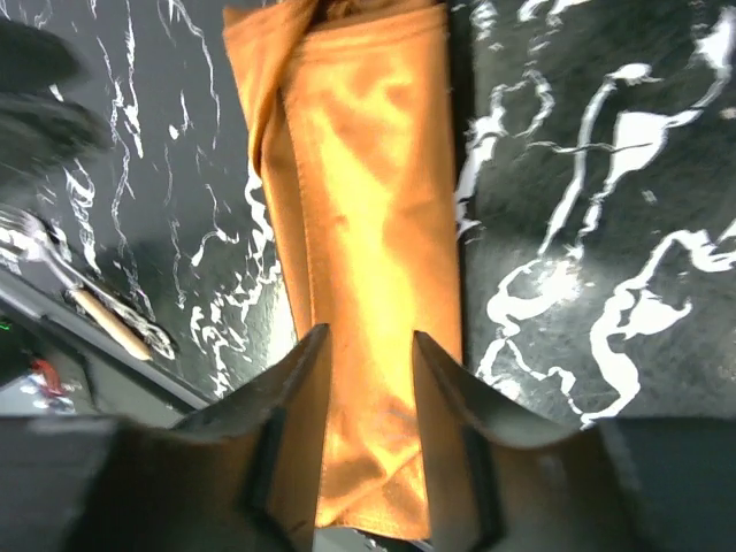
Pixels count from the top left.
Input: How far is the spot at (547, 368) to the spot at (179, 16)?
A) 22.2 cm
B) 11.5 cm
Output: A
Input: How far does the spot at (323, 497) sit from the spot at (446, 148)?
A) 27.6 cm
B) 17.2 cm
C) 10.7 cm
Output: B
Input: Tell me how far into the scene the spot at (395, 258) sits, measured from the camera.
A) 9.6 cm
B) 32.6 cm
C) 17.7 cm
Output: C
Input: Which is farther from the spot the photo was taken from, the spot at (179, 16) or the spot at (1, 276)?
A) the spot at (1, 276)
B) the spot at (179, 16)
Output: A
